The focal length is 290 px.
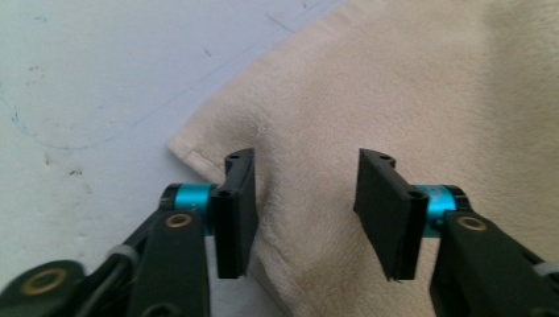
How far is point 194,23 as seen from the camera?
15.8 cm

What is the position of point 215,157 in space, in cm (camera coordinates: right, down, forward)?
(-2.5, 0.0, 11.0)

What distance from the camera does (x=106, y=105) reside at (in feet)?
0.45

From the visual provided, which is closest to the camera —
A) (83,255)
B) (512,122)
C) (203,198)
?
(203,198)

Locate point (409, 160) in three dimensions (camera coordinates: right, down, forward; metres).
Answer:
(0.055, 0.001, 0.122)

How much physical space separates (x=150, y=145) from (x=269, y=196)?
62mm

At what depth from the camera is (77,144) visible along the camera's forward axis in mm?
128

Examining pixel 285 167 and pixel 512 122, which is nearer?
pixel 285 167

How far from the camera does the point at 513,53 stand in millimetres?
165

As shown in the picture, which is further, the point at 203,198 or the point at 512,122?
the point at 512,122

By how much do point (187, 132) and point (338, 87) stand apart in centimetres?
7.7

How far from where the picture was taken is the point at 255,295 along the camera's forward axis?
0.11 metres

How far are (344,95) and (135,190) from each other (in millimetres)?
107

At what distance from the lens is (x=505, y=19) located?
0.575 feet

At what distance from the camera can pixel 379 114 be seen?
13.9 cm

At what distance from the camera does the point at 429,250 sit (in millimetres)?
95

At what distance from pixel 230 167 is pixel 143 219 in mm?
51
